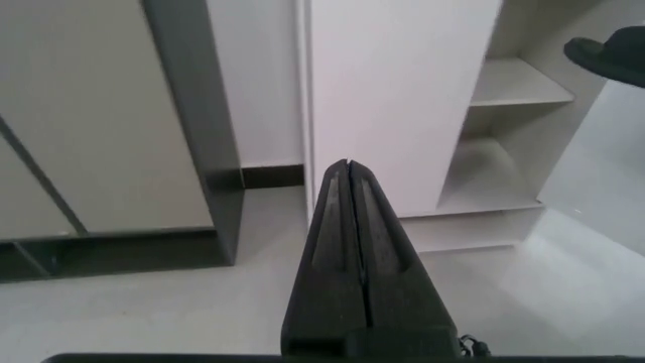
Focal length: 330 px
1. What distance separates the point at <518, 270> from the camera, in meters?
0.644 m.
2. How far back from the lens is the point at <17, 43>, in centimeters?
33.7 cm.
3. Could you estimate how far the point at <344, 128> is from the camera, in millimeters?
441 mm.
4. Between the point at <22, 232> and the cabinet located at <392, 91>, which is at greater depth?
The point at <22, 232>.
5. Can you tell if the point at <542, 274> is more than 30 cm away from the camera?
Yes.
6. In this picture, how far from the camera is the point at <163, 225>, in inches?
21.1 in.
